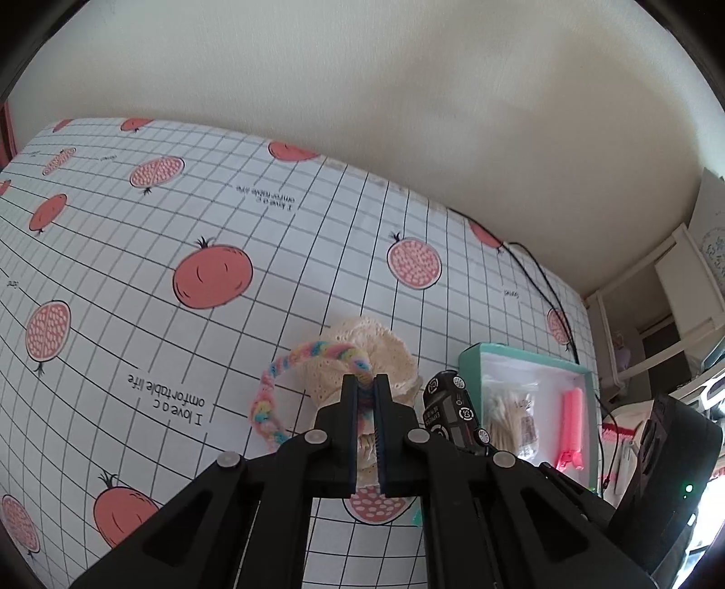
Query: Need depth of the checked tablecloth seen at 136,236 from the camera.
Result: ~19.4 cm.
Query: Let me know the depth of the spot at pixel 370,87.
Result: ~28.2 cm.
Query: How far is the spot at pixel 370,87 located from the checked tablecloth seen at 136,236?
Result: ~33.3 cm.
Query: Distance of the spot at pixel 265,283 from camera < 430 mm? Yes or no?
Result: Yes.
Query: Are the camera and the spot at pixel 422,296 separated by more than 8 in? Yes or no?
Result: Yes.
